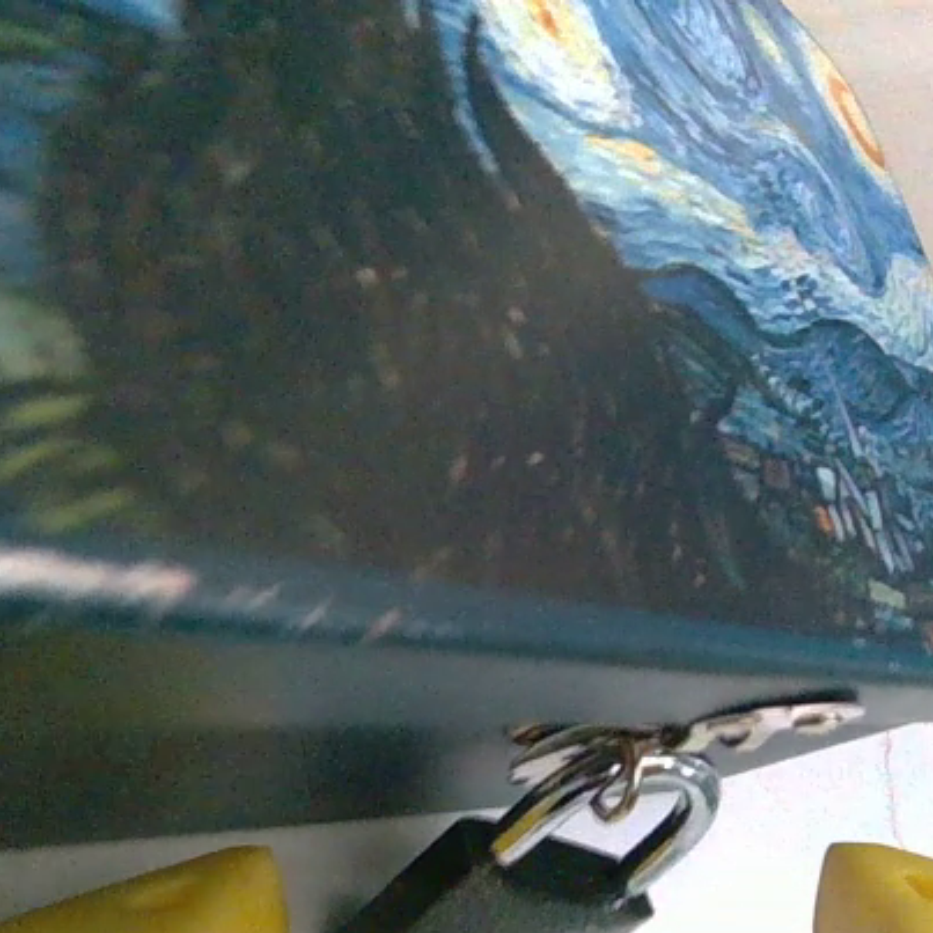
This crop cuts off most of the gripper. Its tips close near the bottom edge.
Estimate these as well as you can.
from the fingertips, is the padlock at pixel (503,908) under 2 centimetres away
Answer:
Yes.
